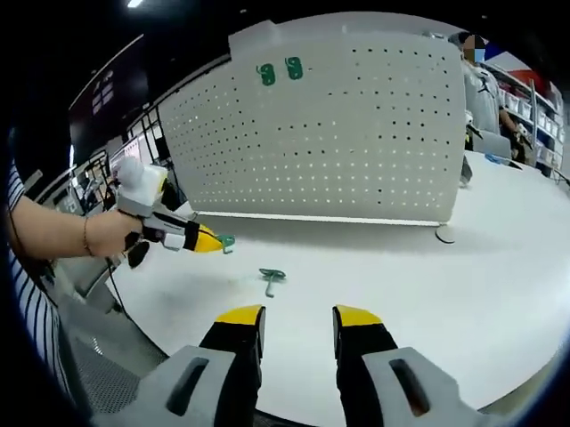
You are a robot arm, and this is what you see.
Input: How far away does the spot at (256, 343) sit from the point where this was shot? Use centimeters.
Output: 6.5cm from the camera.
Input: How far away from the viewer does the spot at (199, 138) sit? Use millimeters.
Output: Maybe 387mm.
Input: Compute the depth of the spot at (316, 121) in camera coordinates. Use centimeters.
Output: Maybe 29.3cm.
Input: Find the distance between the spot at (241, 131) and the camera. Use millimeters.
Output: I'd estimate 346mm.
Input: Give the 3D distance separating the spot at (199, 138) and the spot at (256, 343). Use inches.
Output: It comes to 18.2in.
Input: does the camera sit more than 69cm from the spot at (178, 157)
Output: No.
